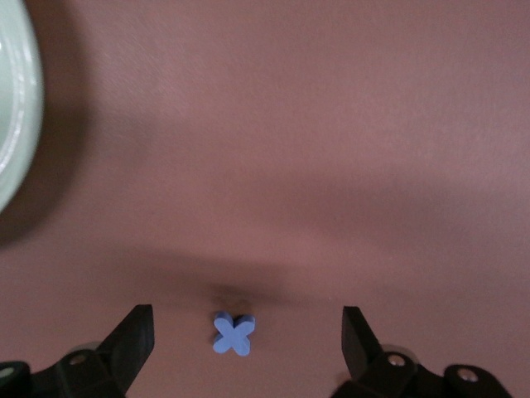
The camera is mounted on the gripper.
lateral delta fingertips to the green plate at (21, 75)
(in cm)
left 10.1 centimeters
